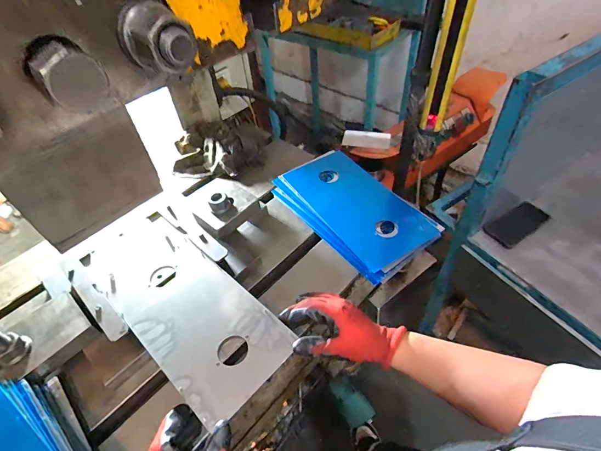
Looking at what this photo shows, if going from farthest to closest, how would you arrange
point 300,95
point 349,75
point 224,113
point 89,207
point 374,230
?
point 300,95, point 349,75, point 224,113, point 374,230, point 89,207

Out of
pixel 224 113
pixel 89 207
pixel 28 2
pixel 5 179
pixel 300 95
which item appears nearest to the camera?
pixel 28 2

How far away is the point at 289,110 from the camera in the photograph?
98.93 inches

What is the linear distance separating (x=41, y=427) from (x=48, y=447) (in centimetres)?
3.4

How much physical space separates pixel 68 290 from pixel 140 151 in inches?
9.96

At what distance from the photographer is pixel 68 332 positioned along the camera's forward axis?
475 mm

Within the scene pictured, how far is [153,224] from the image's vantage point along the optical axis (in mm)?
597

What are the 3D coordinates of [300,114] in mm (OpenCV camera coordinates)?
(2, -801, 2462)

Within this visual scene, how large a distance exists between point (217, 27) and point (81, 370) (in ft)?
1.573

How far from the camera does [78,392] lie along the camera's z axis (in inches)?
18.04

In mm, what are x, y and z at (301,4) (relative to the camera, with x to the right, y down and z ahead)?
(1, -187, 288)

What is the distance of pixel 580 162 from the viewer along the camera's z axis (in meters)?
1.012

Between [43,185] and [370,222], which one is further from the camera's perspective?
[370,222]

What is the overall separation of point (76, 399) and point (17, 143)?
0.407 m

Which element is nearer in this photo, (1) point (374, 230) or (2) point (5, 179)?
(2) point (5, 179)

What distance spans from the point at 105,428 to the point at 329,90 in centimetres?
211.9

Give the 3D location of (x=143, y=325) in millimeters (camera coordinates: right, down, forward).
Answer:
(-215, 137, 466)

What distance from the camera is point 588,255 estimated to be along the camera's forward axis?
82.9 cm

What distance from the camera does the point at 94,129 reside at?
1.277 ft

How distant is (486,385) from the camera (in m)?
0.407

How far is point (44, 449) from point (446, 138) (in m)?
1.073

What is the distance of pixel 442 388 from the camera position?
427mm

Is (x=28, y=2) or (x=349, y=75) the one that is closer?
(x=28, y=2)
